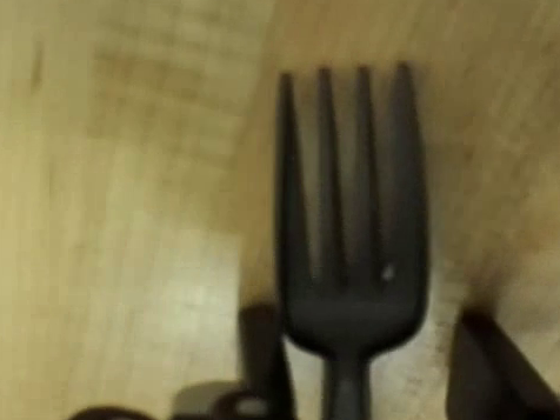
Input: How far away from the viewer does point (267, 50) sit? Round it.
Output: Point (267, 50) sits 0.13 m from the camera.
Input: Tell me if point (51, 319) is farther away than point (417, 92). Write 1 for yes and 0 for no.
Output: 1
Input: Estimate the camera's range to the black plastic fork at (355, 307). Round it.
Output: By my estimate, the black plastic fork at (355, 307) is 0.15 m from the camera.
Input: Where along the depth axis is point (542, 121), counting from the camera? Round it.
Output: The range from the camera to point (542, 121) is 0.14 m.
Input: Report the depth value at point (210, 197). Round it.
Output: The distance from the camera to point (210, 197) comes out to 0.15 m.
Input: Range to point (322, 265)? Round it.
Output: The photo places point (322, 265) at a depth of 0.15 m.
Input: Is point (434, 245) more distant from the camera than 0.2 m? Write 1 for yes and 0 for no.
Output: 0
